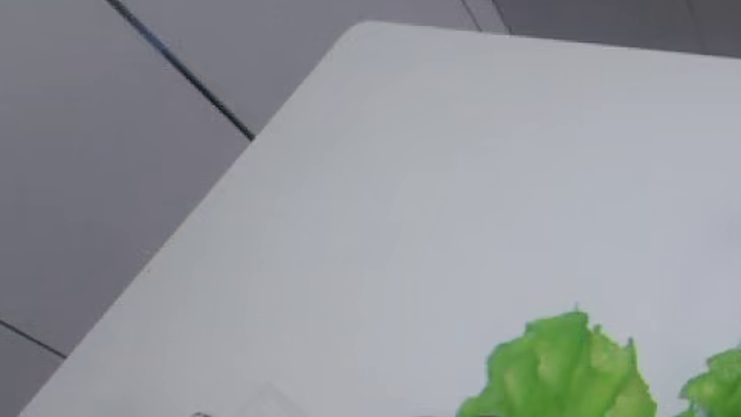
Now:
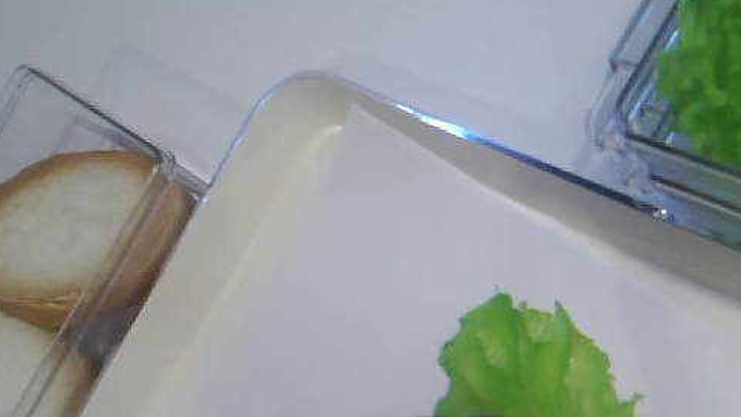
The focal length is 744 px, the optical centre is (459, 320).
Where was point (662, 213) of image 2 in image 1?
out of view
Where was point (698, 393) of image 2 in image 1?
out of view
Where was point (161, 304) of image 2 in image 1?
out of view
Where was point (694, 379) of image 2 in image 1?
out of view
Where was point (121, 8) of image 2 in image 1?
[271, 354]
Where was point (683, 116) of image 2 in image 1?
out of view
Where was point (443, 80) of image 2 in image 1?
out of view
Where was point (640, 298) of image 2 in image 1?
out of view
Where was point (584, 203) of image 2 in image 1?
out of view
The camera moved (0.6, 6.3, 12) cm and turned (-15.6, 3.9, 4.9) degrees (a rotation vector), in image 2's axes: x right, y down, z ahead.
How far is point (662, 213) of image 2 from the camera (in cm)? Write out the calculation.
Match in image 1: out of view, so can't triangulate
Estimated depth ≈ 21.0 cm
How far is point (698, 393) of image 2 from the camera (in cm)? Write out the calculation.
Match in image 1: out of view, so can't triangulate
Estimated depth ≈ 22.1 cm
